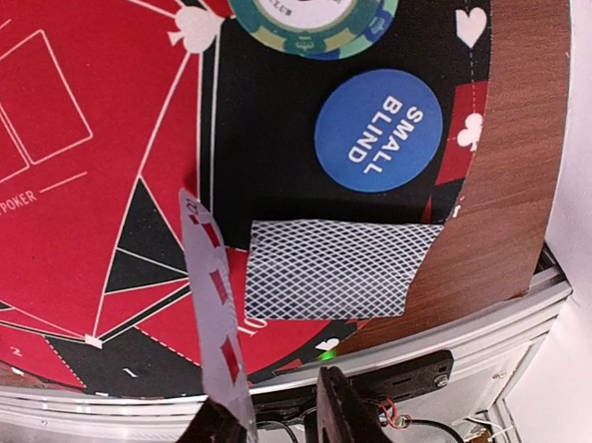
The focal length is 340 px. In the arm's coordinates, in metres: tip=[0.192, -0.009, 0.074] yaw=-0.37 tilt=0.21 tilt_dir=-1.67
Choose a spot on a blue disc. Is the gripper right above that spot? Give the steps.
Blue disc: at (379, 124)
Going straight down, the gripper lands at: (272, 253)
Error right in the picture ≈ 0.039 m
Error up in the picture ≈ 0.054 m
Picture right, in the arm's axes = (cos(yaw), sin(yaw)) = (cos(-0.37), sin(-0.37)) = (0.932, -0.362)
Picture up, in the arm's axes = (-sin(yaw), cos(yaw)) = (0.362, 0.932)
Move = error right · picture right + error up · picture up = 0.039 · (0.932, -0.362) + 0.054 · (0.362, 0.932) = (0.056, 0.036) m
New position = tip + move = (0.192, -0.009) + (0.056, 0.036) = (0.248, 0.027) m
Distance to move = √(0.056² + 0.036²) = 0.067 m
Lined up (within 0.02 m)? 0.067 ≥ 0.02, so no
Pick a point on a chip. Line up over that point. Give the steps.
Chip: at (302, 9)
Going straight down, the gripper lands at: (272, 253)
Error right in the picture ≈ 0.009 m
Error up in the picture ≈ 0.093 m
Picture right, in the arm's axes = (cos(yaw), sin(yaw)) = (cos(-0.37), sin(-0.37)) = (0.932, -0.362)
Picture up, in the arm's axes = (-sin(yaw), cos(yaw)) = (0.362, 0.932)
Move = error right · picture right + error up · picture up = 0.009 · (0.932, -0.362) + 0.093 · (0.362, 0.932) = (0.042, 0.083) m
New position = tip + move = (0.192, -0.009) + (0.042, 0.083) = (0.234, 0.074) m
Distance to move = √(0.042² + 0.083²) = 0.093 m
Lined up already (within 0.02 m)? 0.093 ≥ 0.02, so no
